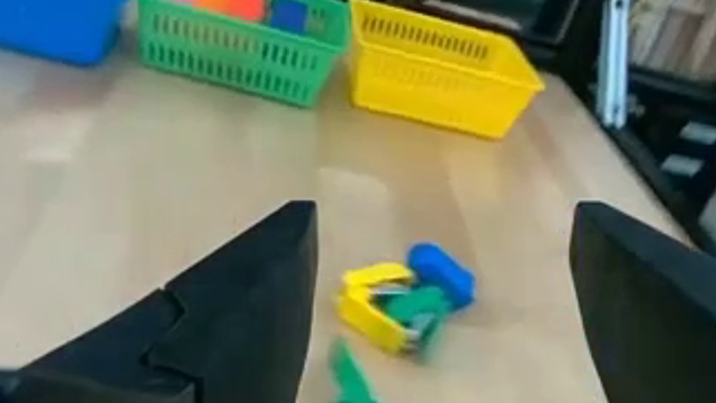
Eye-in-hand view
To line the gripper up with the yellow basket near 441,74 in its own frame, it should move 3.8 centimetres to the right and 10.7 centimetres down.
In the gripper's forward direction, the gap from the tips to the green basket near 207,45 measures 39.0 centimetres.
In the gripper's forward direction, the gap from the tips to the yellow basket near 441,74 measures 42.4 centimetres.
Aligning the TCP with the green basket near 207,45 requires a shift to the left.
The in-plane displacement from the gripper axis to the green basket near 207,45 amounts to 12.8 centimetres to the left and 7.5 centimetres down.
